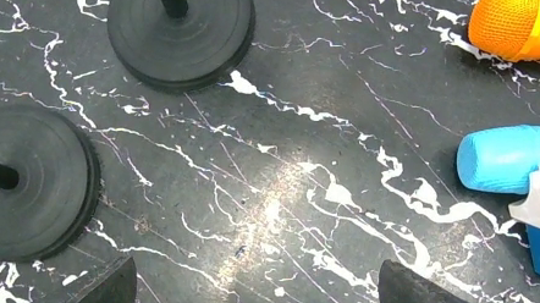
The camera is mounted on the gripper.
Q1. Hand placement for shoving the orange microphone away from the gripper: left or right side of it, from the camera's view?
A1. Left.

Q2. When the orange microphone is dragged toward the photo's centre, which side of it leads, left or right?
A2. Left.

